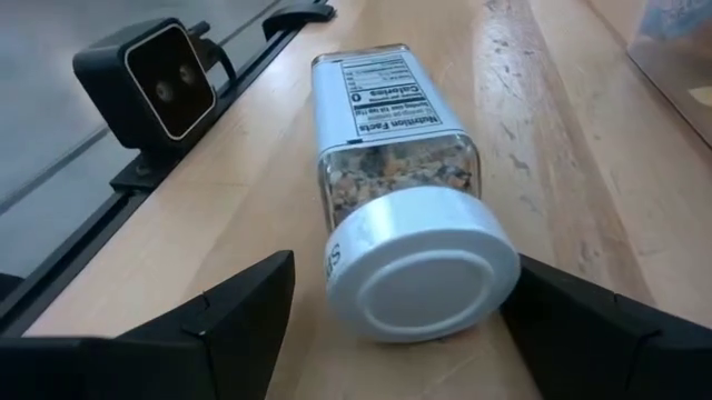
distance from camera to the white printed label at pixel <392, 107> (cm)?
10
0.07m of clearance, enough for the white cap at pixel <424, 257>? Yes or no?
Yes
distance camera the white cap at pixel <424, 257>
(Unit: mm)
71
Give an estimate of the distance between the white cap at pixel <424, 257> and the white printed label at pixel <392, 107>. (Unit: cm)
5
